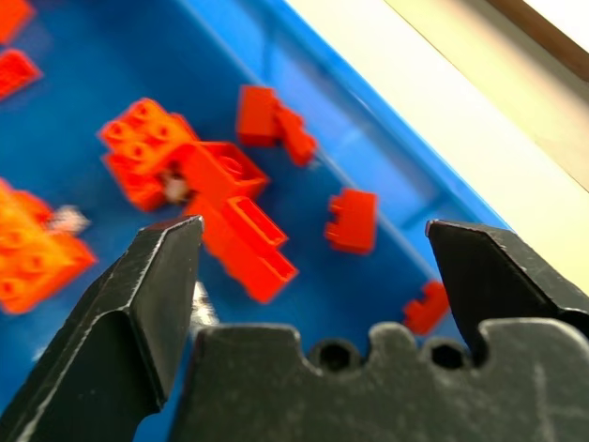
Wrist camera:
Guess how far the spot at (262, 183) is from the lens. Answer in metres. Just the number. 0.186
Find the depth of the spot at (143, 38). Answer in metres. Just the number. 0.223
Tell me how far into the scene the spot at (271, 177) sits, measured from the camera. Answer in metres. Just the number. 0.195
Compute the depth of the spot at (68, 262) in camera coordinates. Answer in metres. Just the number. 0.160
